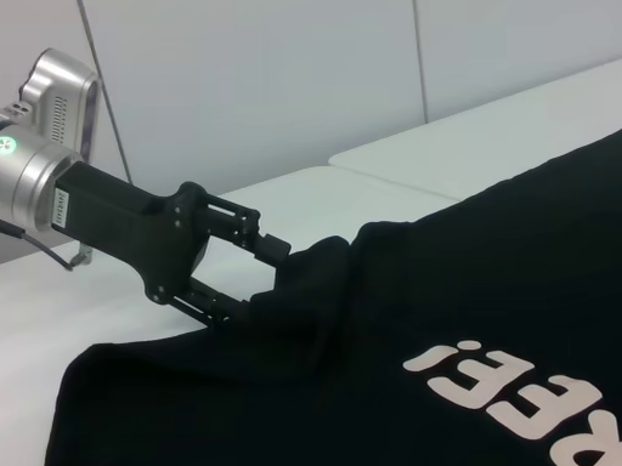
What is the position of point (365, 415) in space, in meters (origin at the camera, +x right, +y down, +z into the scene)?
(0.028, 0.096, 0.384)

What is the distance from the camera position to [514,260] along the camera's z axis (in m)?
0.53

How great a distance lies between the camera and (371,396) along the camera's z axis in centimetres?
40.0

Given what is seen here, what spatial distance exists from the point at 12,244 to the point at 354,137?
42.2 centimetres

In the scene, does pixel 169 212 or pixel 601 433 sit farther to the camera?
pixel 169 212

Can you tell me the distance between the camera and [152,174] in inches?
32.68

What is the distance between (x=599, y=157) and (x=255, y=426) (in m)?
0.48

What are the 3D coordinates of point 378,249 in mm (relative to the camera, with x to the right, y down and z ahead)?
(53, 13, 582)

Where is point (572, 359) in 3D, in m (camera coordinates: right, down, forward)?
(0.143, 0.070, 0.403)

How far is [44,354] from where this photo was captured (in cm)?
52.3

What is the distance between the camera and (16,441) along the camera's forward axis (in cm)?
42.4

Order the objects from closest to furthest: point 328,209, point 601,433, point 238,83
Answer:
point 601,433 → point 328,209 → point 238,83

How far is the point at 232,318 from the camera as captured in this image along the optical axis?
0.49 m

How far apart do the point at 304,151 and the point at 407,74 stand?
0.568 ft

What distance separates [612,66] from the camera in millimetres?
1097

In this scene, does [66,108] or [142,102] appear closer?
[66,108]

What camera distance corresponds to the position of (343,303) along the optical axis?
50.4cm

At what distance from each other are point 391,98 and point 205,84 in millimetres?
252

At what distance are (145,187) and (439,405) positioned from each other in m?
0.53

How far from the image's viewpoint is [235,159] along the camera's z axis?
0.87 metres

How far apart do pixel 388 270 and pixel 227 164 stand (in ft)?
1.23

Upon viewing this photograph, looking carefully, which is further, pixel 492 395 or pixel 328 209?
pixel 328 209

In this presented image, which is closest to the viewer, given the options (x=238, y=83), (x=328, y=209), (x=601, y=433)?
(x=601, y=433)
